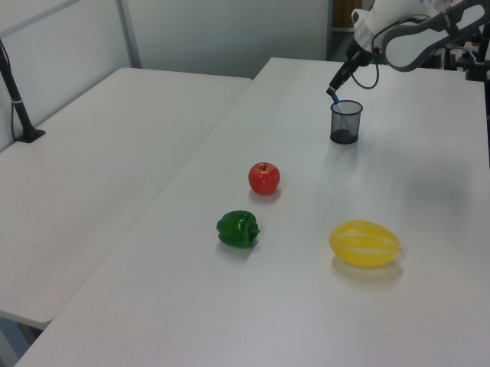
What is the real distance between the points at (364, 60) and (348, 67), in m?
0.05
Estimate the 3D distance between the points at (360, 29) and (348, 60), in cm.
8.6
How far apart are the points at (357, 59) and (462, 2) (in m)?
0.31
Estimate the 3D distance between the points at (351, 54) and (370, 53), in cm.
4.7
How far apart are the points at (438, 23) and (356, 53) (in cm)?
25.6
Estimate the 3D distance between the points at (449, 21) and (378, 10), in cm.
18.8
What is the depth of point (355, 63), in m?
1.19
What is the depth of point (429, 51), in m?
0.98
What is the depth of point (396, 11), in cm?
104.6
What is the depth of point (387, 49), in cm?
101.6
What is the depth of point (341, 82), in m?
1.21
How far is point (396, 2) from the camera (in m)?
1.03
